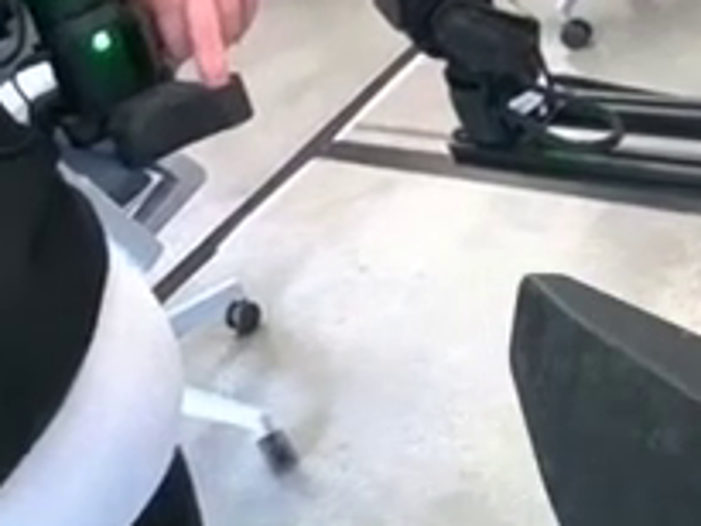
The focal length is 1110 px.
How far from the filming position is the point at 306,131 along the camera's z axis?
2775 mm

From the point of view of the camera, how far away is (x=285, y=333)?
216.7 cm

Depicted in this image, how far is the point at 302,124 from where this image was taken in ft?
9.181

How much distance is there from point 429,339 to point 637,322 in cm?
191.7

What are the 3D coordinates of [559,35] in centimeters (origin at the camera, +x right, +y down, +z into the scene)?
(47.2, -53.2, 266.9)

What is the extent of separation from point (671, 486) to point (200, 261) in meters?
2.410

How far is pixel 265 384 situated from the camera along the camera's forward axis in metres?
2.066

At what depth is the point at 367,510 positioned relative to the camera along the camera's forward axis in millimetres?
1750

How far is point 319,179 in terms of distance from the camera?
8.446 feet

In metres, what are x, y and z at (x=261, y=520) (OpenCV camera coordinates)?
(-0.147, 0.401, 1.802)

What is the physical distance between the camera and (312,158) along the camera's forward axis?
2662 mm

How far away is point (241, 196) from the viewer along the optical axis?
2629 mm

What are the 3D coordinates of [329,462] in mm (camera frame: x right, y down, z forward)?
(-42, 316, 1856)

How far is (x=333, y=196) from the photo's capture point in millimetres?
2482

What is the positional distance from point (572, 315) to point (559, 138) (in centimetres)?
69.8

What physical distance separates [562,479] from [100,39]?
1.489ft
